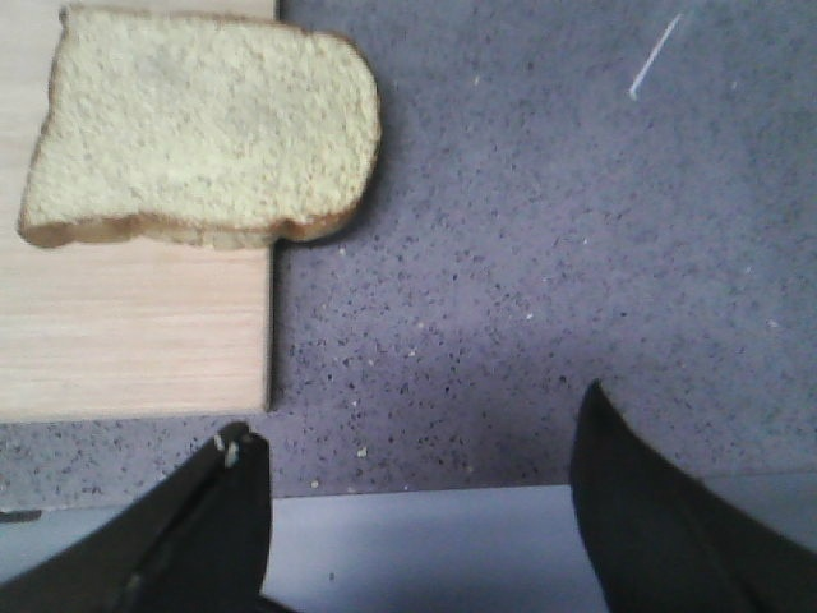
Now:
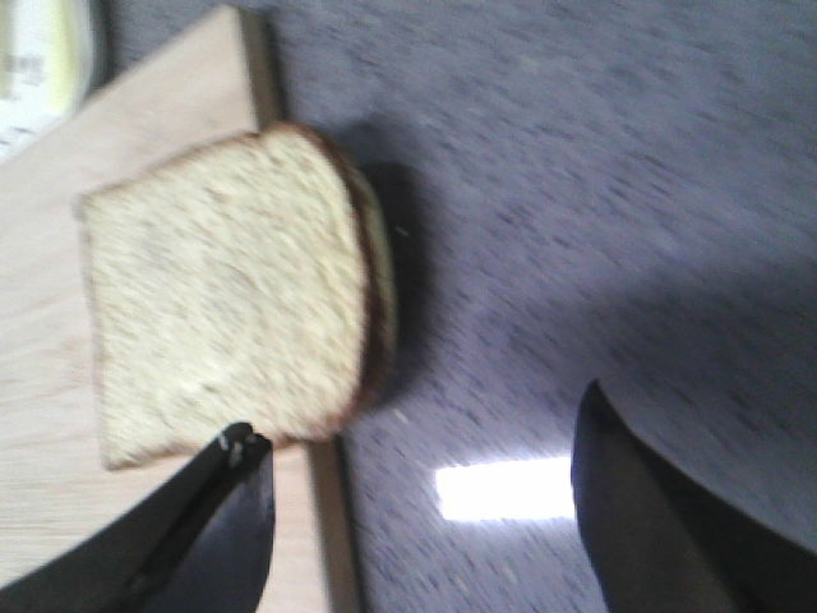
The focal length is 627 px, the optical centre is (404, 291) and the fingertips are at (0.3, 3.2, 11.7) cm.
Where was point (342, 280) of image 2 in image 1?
[360, 134]
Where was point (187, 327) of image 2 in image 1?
[189, 129]
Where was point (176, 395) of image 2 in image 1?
[159, 176]
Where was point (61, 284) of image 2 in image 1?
out of view
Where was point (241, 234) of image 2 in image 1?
[273, 82]
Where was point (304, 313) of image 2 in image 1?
[323, 146]
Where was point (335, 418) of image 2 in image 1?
[335, 216]
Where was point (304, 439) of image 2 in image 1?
[284, 236]
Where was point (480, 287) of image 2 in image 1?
[422, 185]
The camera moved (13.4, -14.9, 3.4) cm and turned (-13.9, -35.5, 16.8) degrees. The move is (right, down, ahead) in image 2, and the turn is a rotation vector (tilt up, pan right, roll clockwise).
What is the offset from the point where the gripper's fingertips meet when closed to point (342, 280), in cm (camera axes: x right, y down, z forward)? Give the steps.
Same point in image 1: (360, 134)
Lens distortion: small
Without the rotation = (360, 134) rotated by (13.9, 35.5, -16.8) degrees = (713, -125)
Shift in y = -125 − 280 = -405 px
Pixels from centre = -125 − 291 = -416 px
Depth = (focal length × move down − pixels from centre × move ahead) ÷ shift = (627 × (-14.9) − (-416) × 3.4) ÷ (-405) = (-9342.3 − (-1414.4)) ÷ (-405) = -7927.9 ÷ (-405) = 19.6 cm
Right of the camera = (x − centre x) × depth ÷ focal length = (342 − 404) × 19.6 ÷ 627 = -1.9 cm
Down from the camera = (y − centre y) × depth ÷ focal length = (280 − 291) × 19.6 ÷ 627 = -0.3 cm
From the fingertips = (right, down, depth) − fingertips = (-1.9, -0.3, 19.6) − (0.3, 3.2, 11.7) = (-2.2, -3.5, 7.9) cm
Between the fingers? no
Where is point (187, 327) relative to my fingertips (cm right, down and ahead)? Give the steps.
Same point in image 1: (189, 129)
Lens distortion: small
Without the rotation = (189, 129) rotated by (13.9, 35.5, -16.8) degrees = (521, -24)
Shift in y = -24 − 327 = -351 px
Pixels from centre = -24 − 291 = -315 px
Depth = (focal length × move down − pixels from centre × move ahead) ÷ shift = (627 × (-14.9) − (-315) × 3.4) ÷ (-351) = (-9342.3 − (-1071)) ÷ (-351) = -8271.3 ÷ (-351) = 23.6 cm
Right of the camera = (x − centre x) × depth ÷ focal length = (187 − 404) × 23.6 ÷ 627 = -8.2 cm
Down from the camera = (y − centre y) × depth ÷ focal length = (327 − 291) × 23.6 ÷ 627 = 1.4 cm
From the fingertips = (right, down, depth) − fingertips = (-8.2, 1.4, 23.6) − (0.3, 3.2, 11.7) = (-8.5, -1.8, 11.9) cm
Between the fingers? no
